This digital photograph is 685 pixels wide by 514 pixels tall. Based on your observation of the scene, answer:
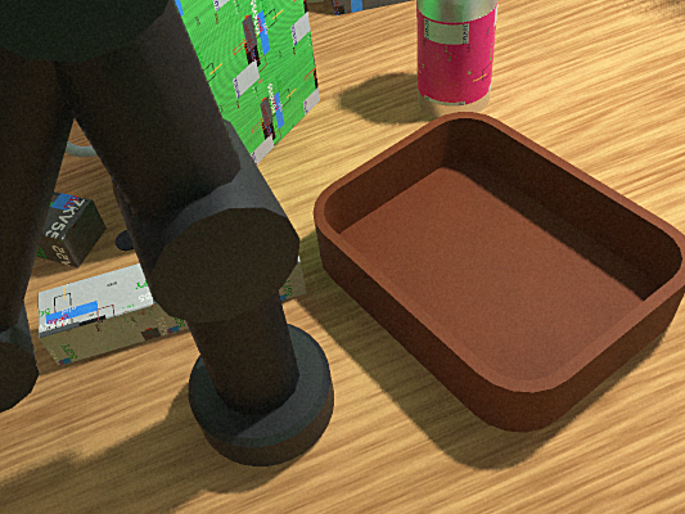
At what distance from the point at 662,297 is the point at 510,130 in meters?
0.172

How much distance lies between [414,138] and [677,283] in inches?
8.27

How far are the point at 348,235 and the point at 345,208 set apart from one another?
2.4cm

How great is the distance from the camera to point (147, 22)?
0.728 feet

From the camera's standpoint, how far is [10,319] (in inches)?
14.43

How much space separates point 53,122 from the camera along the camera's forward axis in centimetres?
26.4

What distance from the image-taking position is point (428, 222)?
0.568m

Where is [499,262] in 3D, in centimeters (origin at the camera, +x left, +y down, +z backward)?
(-11.3, 0.4, -53.8)

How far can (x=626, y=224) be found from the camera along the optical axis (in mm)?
508

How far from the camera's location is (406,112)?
66.0 cm

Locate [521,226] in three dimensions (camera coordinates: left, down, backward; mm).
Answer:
(-133, -23, -558)

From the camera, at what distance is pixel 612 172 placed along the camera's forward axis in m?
0.589

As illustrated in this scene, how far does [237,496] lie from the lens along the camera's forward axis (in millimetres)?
442

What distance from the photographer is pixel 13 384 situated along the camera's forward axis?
38.9 centimetres

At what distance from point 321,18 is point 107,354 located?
43.9 cm

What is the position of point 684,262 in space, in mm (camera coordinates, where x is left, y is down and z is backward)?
(-209, 3, -466)
